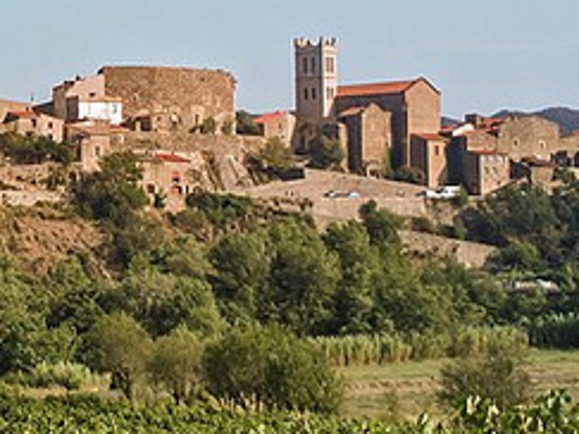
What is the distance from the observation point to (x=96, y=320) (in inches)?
2530

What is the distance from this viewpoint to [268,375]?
48.4 metres

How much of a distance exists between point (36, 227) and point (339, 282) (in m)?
15.7

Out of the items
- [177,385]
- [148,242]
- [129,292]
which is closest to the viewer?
[177,385]

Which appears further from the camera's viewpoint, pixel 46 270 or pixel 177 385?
pixel 46 270

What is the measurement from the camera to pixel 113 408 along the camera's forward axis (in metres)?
42.8

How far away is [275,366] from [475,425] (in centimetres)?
4038

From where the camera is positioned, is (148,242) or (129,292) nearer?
(129,292)

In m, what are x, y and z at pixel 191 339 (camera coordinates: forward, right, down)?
(55.20, -3.42, 4.31)

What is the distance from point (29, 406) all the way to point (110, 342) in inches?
577

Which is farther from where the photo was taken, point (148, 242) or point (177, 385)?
point (148, 242)

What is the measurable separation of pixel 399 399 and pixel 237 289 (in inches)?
1037

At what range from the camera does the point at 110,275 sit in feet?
253

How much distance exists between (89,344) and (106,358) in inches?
225

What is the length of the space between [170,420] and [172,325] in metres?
27.9

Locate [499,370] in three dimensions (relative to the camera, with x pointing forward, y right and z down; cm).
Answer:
(4478, 578, 428)

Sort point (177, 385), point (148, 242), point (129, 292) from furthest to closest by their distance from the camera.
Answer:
point (148, 242)
point (129, 292)
point (177, 385)

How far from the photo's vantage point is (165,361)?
53361 millimetres

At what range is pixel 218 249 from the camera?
7754 cm

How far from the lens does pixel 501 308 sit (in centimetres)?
7651

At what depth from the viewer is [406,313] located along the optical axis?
7148cm

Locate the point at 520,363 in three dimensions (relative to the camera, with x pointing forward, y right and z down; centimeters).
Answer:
(5489, 779, 500)

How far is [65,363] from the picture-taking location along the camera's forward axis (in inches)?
2393
